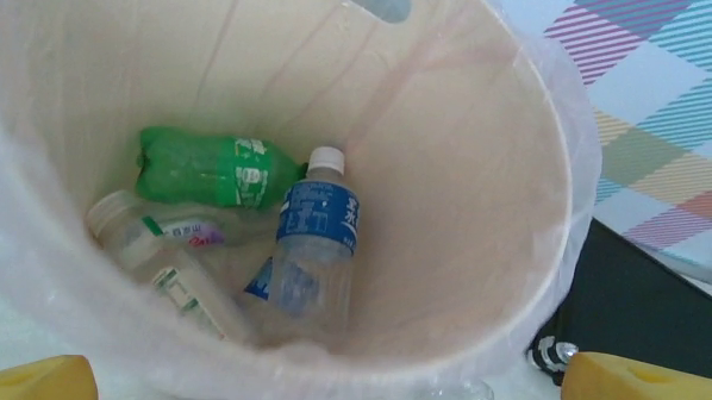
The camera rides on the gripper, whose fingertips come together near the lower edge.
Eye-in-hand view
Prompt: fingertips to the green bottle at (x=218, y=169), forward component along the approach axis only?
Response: About 27.6cm, forward only.

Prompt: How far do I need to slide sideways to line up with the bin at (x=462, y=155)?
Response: 9.1cm right to line up with the bin at (x=462, y=155).

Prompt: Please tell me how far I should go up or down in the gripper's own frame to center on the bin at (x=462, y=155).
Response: For the arm to point straight at the bin at (x=462, y=155), its up/down shift in the tool frame is 3.4cm down.

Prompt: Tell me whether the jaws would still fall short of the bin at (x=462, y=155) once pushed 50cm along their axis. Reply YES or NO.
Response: NO.

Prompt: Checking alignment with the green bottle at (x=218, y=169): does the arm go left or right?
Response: Left, no doubt.

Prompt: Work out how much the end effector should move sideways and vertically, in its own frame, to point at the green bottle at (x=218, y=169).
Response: The alignment correction needed for the green bottle at (x=218, y=169) in the gripper frame is 8.4cm left and 6.5cm down.

